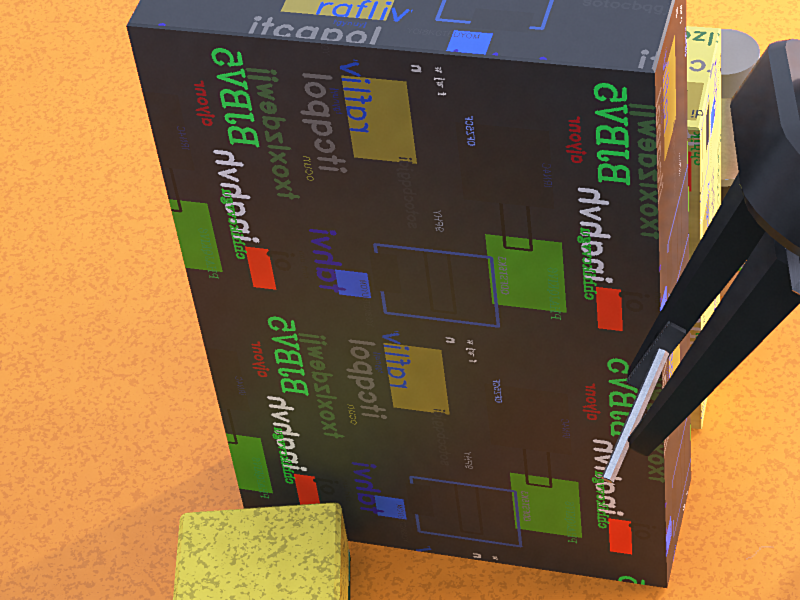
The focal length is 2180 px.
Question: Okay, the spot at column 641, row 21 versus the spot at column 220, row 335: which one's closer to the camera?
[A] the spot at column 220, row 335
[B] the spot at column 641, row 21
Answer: B

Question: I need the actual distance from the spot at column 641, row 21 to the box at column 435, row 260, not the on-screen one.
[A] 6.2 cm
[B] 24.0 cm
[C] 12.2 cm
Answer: C

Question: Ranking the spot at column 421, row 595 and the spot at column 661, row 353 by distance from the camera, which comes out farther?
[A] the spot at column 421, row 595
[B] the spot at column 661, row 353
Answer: A

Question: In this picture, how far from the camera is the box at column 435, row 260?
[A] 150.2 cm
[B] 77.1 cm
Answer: B

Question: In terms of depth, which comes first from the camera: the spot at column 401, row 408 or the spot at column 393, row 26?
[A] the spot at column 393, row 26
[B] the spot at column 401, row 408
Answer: A

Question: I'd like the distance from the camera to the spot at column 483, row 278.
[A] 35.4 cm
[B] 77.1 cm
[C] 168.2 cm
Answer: B

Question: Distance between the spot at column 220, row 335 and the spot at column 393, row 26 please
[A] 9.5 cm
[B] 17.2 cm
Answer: B

